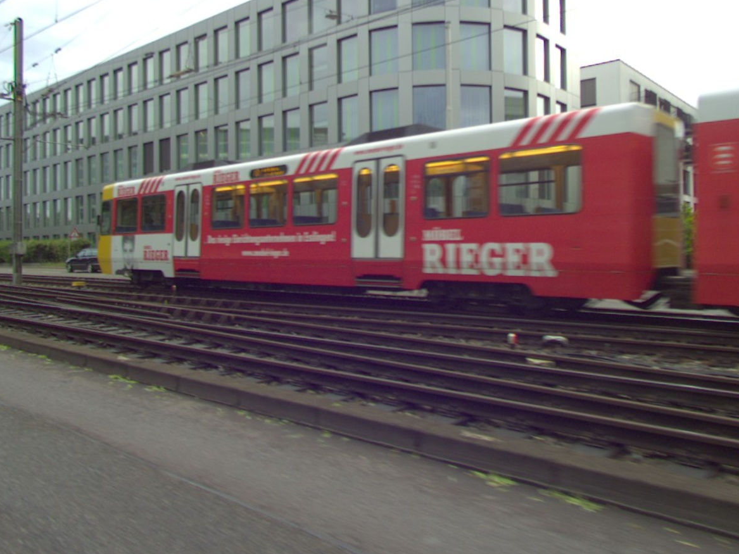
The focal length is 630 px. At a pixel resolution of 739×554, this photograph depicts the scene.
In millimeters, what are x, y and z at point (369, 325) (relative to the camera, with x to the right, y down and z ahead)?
(3, 772, 10641)

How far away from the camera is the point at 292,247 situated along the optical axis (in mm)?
14742

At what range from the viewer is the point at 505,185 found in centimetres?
1351

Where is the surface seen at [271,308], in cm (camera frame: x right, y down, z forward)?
(-219, 68, 1416)

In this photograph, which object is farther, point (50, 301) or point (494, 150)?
point (50, 301)

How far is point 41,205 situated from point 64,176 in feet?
18.4

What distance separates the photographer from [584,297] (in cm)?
1031

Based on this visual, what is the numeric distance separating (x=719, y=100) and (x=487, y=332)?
4789 mm

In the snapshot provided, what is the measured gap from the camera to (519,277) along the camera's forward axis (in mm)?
10839

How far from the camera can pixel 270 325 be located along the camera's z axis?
10.7 metres

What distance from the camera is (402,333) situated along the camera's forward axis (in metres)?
10.2

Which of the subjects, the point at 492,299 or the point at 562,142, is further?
the point at 492,299

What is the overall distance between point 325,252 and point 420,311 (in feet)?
8.41

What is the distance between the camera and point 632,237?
9.56 m

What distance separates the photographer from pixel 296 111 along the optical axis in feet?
134

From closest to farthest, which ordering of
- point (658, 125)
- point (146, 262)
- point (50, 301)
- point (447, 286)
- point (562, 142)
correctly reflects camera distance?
1. point (658, 125)
2. point (562, 142)
3. point (447, 286)
4. point (50, 301)
5. point (146, 262)

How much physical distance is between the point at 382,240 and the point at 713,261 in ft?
19.6

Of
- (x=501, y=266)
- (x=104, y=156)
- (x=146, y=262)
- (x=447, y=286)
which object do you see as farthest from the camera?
(x=104, y=156)

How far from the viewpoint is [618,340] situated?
8394mm

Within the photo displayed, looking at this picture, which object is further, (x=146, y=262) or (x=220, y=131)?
(x=220, y=131)

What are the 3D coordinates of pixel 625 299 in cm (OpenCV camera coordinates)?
(396, 33, 983)

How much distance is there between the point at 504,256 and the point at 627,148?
3.29 meters

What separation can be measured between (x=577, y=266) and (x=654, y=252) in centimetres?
118
